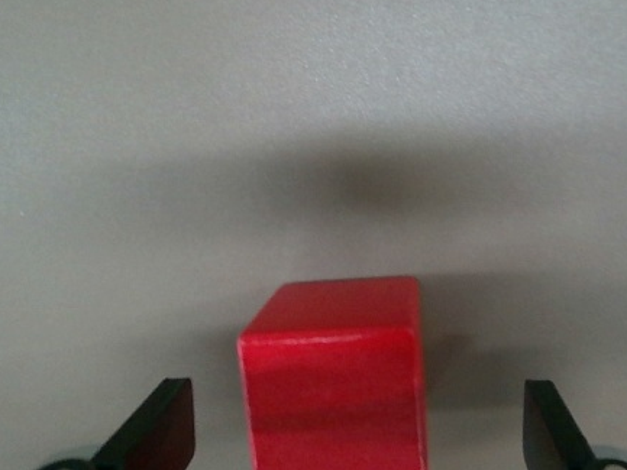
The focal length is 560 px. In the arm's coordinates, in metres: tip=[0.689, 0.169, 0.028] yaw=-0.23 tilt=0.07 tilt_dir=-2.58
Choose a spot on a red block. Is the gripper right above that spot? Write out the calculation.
Red block: at (336, 385)
Where the gripper would land: (360, 393)
Offset right in the picture ≈ -0.006 m
Offset up in the picture ≈ 0.007 m
Picture right, in the arm's axes = (cos(yaw), sin(yaw)) = (cos(-0.23), sin(-0.23)) = (0.974, -0.228)
Picture up, in the arm's axes = (-sin(yaw), cos(yaw)) = (0.228, 0.974)
Move = offset right × picture right + offset up × picture up = -0.006 × (0.974, -0.228) + 0.007 × (0.228, 0.974) = (-0.004, 0.008) m
New position = tip + move = (0.689, 0.169) + (-0.004, 0.008) = (0.685, 0.177) m
Length of the move = √((-0.004)² + 0.008²) = 0.009 m
Lined up (within 0.02 m)? 0.009 < 0.02, so yes
